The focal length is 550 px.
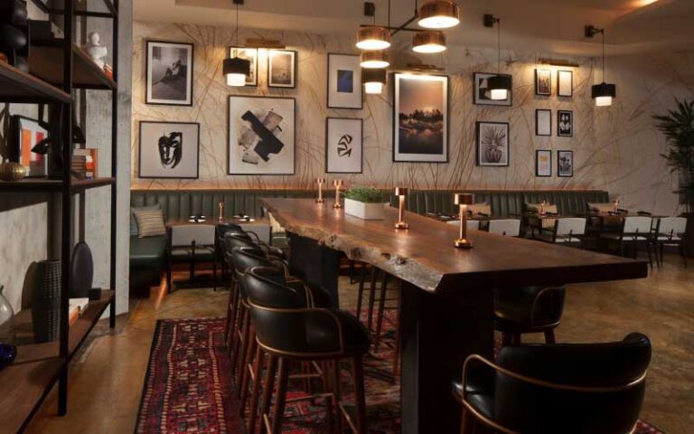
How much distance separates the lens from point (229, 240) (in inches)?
138

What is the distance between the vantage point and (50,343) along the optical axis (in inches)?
116

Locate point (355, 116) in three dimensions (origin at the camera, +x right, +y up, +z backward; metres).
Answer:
(0.13, 1.51, -8.18)

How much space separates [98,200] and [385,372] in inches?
108

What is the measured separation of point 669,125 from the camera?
30.9 ft

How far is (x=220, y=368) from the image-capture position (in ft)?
11.8

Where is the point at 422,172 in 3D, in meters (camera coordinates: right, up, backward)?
(1.18, 0.70, -8.55)

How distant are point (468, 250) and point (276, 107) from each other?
609 centimetres

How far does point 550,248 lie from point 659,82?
8.93 meters

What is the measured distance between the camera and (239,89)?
768 cm

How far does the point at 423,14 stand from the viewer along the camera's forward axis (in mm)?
3654

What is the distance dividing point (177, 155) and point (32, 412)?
18.7 feet

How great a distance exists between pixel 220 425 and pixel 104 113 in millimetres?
2927

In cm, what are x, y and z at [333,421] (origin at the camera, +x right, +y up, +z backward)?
(-6, -95, -253)

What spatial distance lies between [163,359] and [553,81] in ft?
25.7

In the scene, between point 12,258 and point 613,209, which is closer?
point 12,258

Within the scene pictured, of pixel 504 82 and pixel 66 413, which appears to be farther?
pixel 504 82

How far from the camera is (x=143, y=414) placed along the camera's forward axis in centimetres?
287

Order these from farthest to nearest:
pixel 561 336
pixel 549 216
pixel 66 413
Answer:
pixel 549 216
pixel 561 336
pixel 66 413

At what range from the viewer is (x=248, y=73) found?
6914 mm

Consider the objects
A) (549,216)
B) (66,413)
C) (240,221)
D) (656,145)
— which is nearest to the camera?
(66,413)

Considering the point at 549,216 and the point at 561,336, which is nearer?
the point at 561,336

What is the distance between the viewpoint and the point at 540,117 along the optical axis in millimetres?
9031
